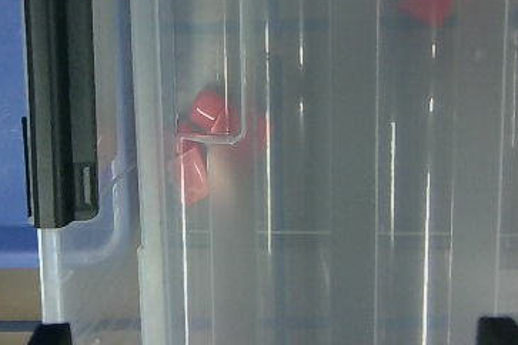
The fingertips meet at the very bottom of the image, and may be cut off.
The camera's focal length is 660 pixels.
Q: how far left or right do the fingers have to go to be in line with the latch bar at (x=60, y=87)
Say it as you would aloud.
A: Ninety millimetres left.
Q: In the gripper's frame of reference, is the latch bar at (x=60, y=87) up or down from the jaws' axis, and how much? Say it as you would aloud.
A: Forty-four millimetres up.
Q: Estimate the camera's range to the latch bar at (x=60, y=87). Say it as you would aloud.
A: Three hundred eighteen millimetres.
